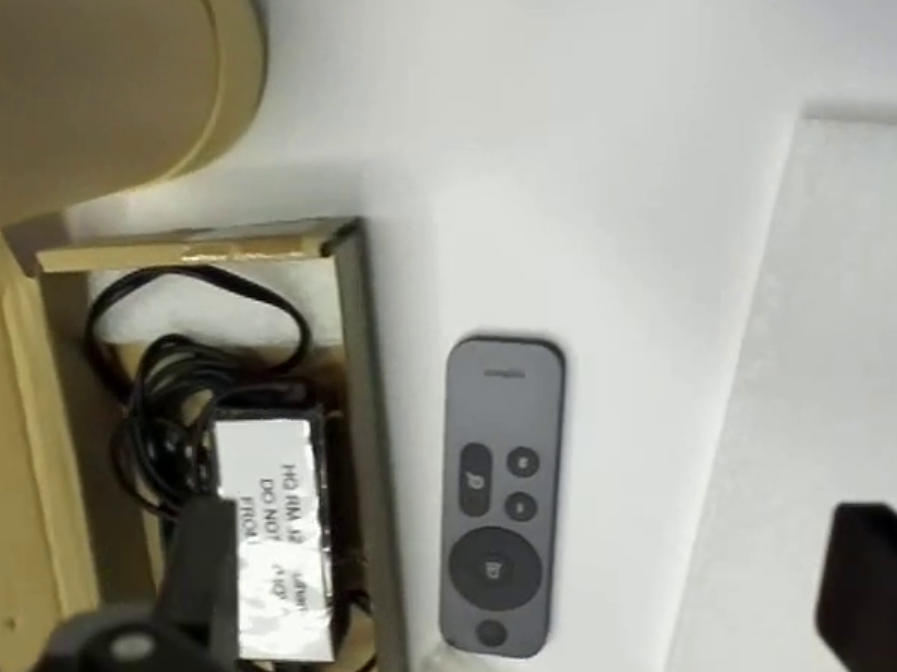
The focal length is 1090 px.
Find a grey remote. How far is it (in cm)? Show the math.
Location: (506, 370)
Edges: (445, 494), (555, 499)
Apparent size = √((555 − 445)² + (499 − 494)²) = 110 px
True size ≈ 4.4 cm
Distance = focal length × true size ÷ apparent size = 1090 × 4.4 ÷ 110 = 43.6 cm
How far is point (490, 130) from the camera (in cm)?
40.8
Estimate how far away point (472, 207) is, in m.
0.419
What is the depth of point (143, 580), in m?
0.497
